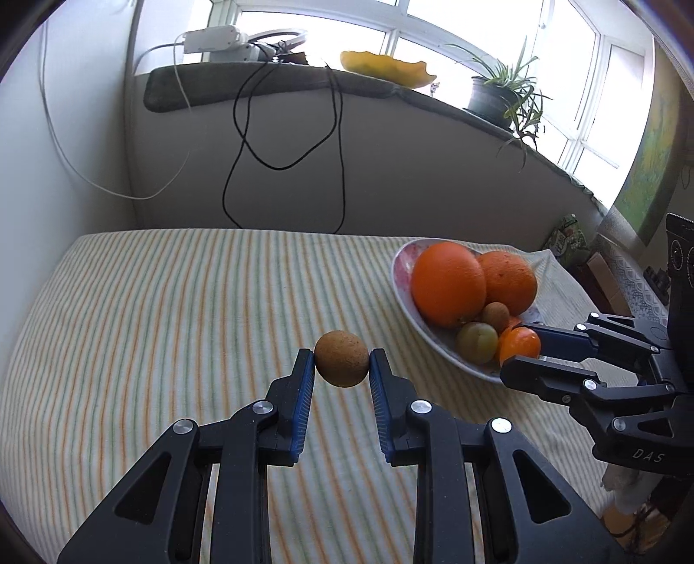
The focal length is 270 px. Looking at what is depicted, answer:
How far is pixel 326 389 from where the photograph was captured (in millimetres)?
169

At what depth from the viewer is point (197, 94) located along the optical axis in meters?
0.290

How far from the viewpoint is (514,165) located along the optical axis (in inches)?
19.86

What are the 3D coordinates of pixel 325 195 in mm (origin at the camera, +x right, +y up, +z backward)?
(-30, 178, -484)

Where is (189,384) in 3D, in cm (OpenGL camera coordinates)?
(-10.0, -6.4, -14.7)

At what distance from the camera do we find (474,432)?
6.8cm

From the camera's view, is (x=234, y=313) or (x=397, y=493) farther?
(x=234, y=313)

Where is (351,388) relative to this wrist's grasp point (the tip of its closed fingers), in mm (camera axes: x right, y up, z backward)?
(7, -34, -43)

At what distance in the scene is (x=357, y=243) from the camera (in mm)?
300

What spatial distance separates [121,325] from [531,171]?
2.758ft

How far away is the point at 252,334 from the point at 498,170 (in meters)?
0.631

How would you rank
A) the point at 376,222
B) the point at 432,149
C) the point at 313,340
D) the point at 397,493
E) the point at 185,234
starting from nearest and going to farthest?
the point at 397,493, the point at 313,340, the point at 185,234, the point at 432,149, the point at 376,222

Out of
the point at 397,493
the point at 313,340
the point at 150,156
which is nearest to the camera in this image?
the point at 397,493

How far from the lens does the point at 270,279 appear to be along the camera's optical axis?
22.9cm

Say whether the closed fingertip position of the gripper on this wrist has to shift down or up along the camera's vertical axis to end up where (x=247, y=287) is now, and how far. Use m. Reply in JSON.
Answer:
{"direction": "up", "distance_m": 0.036}

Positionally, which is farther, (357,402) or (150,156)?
(150,156)

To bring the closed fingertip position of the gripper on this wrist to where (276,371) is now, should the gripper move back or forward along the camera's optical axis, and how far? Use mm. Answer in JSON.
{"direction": "forward", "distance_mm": 40}

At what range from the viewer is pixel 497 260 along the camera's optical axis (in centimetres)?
22.0

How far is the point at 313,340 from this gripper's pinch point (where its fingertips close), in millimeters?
69

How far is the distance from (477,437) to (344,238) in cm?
26.1

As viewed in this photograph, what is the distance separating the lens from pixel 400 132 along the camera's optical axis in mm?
422

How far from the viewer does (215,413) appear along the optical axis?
139 millimetres

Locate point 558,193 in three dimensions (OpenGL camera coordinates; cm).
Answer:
(68.2, 29.9, -58.7)

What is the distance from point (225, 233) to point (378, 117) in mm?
333

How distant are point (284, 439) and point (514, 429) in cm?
7.1

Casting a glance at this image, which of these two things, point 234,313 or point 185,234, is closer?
point 234,313

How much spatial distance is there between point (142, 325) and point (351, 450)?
0.178m
